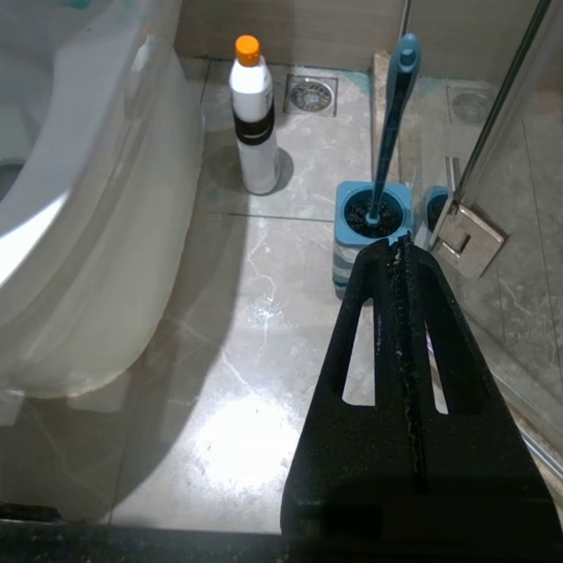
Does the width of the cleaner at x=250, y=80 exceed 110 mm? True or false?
false
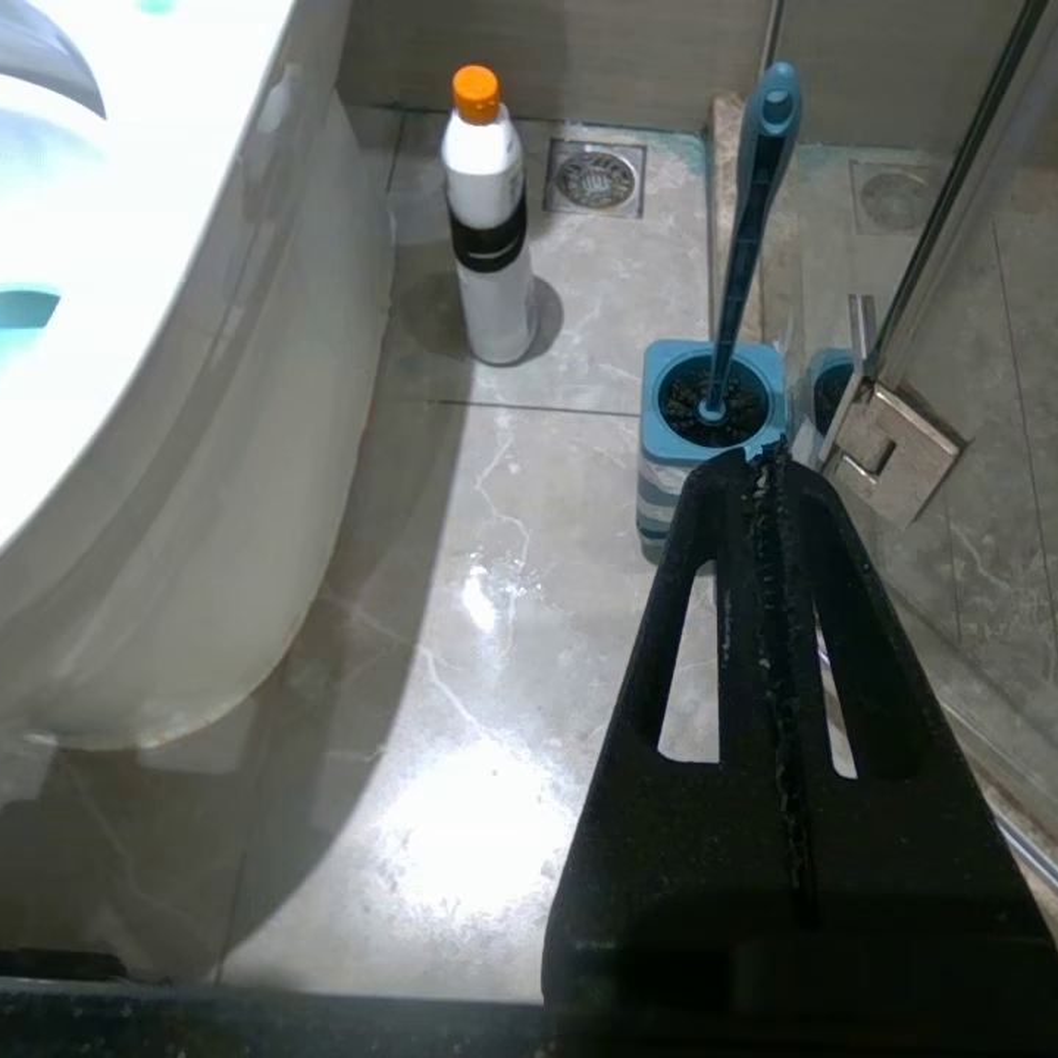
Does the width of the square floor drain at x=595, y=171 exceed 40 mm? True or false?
true
